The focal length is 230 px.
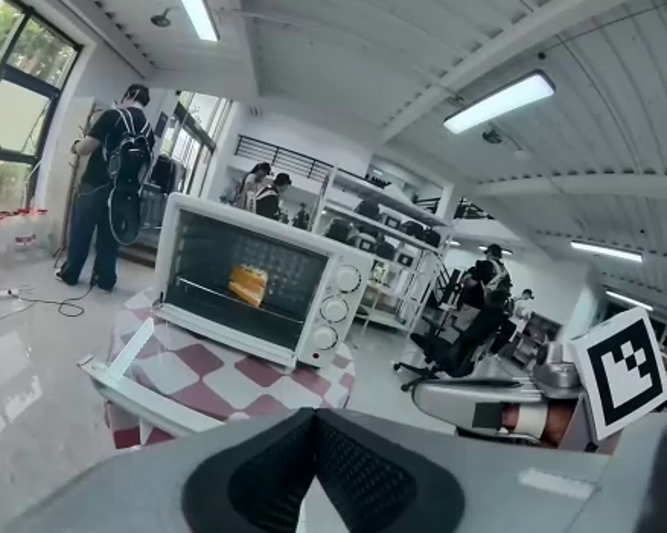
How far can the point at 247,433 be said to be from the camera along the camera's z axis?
0.228 ft

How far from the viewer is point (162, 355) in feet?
1.030

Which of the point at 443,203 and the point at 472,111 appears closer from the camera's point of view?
the point at 472,111

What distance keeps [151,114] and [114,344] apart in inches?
175.29

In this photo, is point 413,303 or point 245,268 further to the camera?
point 413,303

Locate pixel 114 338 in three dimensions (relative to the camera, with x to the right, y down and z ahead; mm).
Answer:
(-386, 119, 291)

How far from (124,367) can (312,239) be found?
382 millimetres

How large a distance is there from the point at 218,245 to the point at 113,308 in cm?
185.4

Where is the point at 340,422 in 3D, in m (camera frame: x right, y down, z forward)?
(0.004, 0.065, 0.083)

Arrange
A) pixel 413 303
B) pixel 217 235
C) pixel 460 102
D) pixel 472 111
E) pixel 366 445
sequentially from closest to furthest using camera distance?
pixel 366 445, pixel 217 235, pixel 472 111, pixel 460 102, pixel 413 303

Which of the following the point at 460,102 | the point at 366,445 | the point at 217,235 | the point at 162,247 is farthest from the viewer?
the point at 460,102

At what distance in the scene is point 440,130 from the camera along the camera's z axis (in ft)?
9.049

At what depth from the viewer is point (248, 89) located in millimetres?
2735

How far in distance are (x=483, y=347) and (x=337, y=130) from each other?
11.065 feet

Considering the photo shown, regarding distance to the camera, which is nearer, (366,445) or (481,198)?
(366,445)

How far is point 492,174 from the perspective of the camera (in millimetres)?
3244

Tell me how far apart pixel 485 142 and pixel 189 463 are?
3.650 meters

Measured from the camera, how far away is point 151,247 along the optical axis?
8.249 feet

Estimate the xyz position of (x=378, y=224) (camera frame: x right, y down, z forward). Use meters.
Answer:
(0.607, -0.569, 3.114)

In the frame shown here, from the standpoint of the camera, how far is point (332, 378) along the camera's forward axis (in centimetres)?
46.2

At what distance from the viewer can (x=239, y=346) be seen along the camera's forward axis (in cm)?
41.0

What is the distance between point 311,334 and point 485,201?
464.3 cm

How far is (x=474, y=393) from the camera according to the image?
0.142 meters
